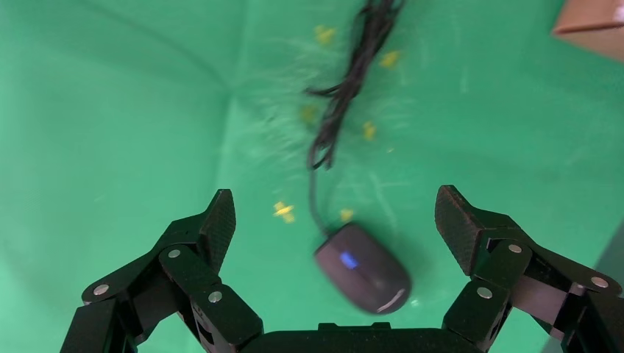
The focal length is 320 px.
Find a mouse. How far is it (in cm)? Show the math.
Pixel: (356, 261)
Edges: (329, 236), (400, 307)
Size in the image = sqrt((400 - 329)^2 + (307 - 236)^2) = 100 px
Physical size: about 9.7 cm
Depth = focal length * physical size / size in the image = 320 * 9.7 / 100 = 31.0 cm
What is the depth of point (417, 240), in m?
0.318
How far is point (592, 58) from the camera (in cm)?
28.2
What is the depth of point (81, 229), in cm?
25.7
